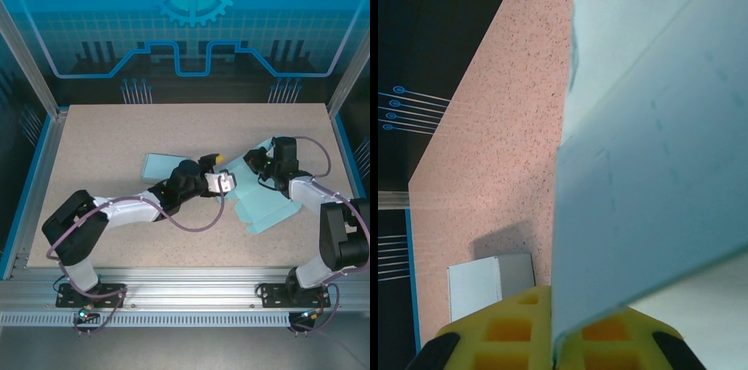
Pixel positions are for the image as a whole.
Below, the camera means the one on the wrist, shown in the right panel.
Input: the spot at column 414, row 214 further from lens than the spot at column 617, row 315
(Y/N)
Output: Y
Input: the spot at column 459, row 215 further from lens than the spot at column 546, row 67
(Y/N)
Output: Y
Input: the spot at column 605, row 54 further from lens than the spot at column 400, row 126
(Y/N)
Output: N
